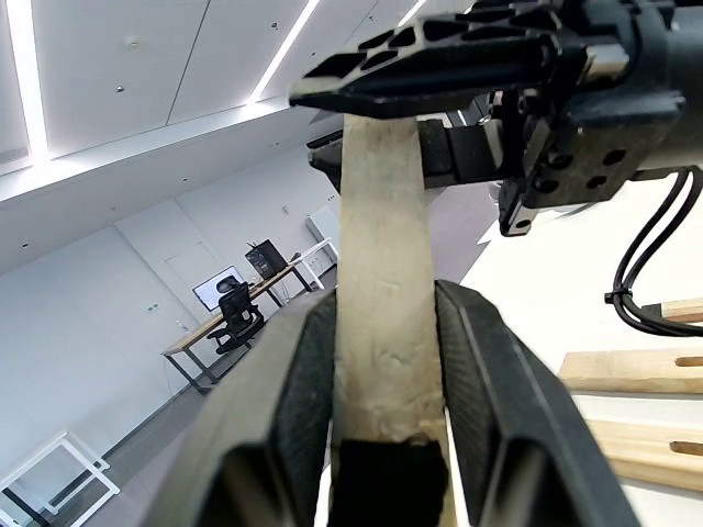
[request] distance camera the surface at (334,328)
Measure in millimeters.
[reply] ~85mm.
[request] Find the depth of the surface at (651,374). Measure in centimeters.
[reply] ~28.6cm.
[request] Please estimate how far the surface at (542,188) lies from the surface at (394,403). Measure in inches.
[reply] ~4.0in.
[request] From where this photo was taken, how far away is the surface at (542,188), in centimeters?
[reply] ~12.9cm.
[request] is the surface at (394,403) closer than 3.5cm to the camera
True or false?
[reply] False.
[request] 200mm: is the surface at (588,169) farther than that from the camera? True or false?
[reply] False.
